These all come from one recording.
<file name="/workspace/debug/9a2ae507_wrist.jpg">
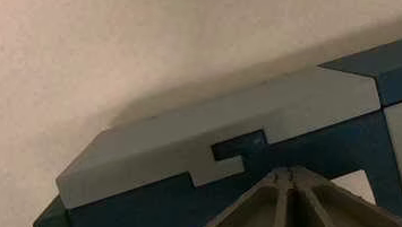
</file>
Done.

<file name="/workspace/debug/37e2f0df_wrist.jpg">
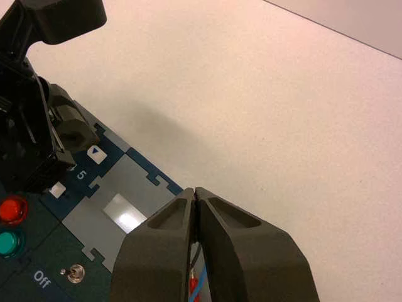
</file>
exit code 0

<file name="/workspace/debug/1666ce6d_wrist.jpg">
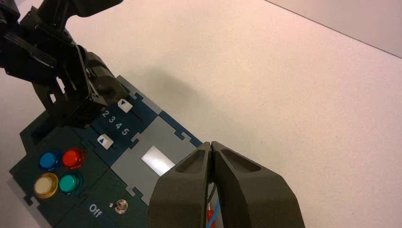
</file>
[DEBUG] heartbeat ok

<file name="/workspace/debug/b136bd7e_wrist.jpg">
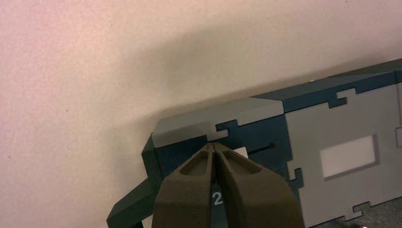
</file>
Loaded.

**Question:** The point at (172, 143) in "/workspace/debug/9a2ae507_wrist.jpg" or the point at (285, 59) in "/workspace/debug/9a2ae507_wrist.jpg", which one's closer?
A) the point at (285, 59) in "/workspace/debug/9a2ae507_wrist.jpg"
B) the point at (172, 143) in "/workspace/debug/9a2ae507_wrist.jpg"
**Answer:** B) the point at (172, 143) in "/workspace/debug/9a2ae507_wrist.jpg"

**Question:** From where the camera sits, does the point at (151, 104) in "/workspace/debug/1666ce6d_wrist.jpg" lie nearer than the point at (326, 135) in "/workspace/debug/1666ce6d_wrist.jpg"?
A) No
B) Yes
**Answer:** B) Yes

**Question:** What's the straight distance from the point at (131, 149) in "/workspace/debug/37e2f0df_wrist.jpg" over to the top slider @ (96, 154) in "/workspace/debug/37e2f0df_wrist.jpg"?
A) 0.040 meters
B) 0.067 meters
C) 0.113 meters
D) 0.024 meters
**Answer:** A) 0.040 meters

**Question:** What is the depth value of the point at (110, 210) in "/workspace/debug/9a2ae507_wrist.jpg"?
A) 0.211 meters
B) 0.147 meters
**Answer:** B) 0.147 meters

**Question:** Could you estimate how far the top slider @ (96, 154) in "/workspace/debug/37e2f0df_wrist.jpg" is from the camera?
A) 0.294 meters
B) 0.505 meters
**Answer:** A) 0.294 meters

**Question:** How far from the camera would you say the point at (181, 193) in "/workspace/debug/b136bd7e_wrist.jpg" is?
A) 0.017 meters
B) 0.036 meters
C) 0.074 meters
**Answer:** C) 0.074 meters

